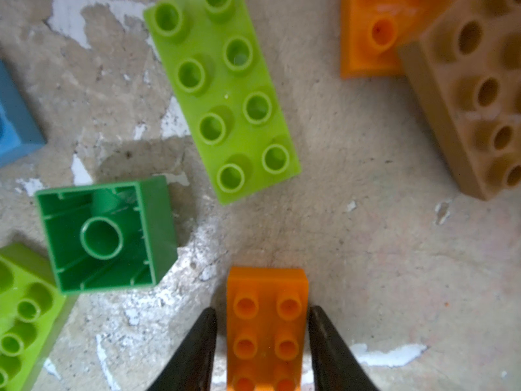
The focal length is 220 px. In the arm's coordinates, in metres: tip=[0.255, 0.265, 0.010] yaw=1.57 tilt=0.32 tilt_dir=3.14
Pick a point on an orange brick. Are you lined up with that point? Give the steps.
Orange brick: at (266, 328)
Going straight down, the gripper lands at: (262, 320)
Error right in the picture ≈ 0.001 m
Error up in the picture ≈ 0.004 m
Picture right, in the arm's axes = (cos(yaw), sin(yaw)) = (cos(1.57), sin(1.57)) = (0.001, 1.000)
Picture up, in the arm's axes = (-sin(yaw), cos(yaw)) = (-1.000, 0.001)
Move = error right × picture right + error up × picture up = 0.001 × (0.001, 1.000) + 0.004 × (-1.000, 0.001) = (-0.004, 0.001) m
Target = tip + move = (0.255, 0.265) + (-0.004, 0.001) = (0.251, 0.266) m
Length of the move = √((-0.004)² + 0.001²) = 0.004 m
Lined up (within 0.02 m)? 0.004 < 0.02, so yes
